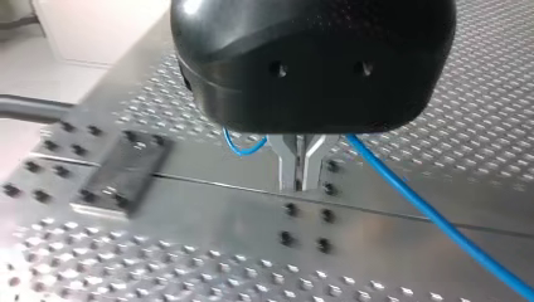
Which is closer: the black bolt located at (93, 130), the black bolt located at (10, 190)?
the black bolt located at (10, 190)

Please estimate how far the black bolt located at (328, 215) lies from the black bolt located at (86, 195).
202 mm

